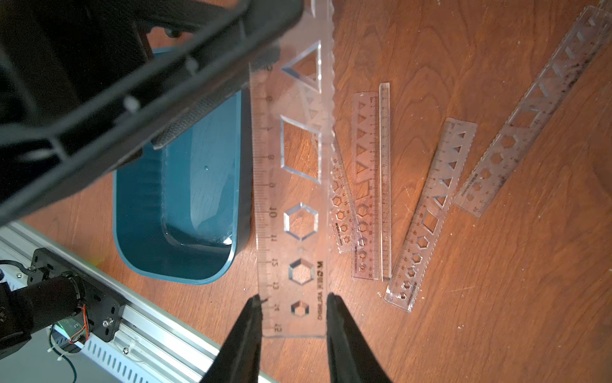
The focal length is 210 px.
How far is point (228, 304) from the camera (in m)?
0.295
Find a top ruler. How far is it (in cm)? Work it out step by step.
Pixel: (508, 145)
Edges: (521, 100), (548, 119)
Span in pixels = sqrt((548 - 521)^2 + (119 - 100)^2) = 33 px
Real span ≈ 3.2 cm
Distance from the camera = focal length * real span / span in pixels = 210 * 3.2 / 33 = 20.4 cm
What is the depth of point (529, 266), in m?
0.225
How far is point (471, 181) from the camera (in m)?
0.233
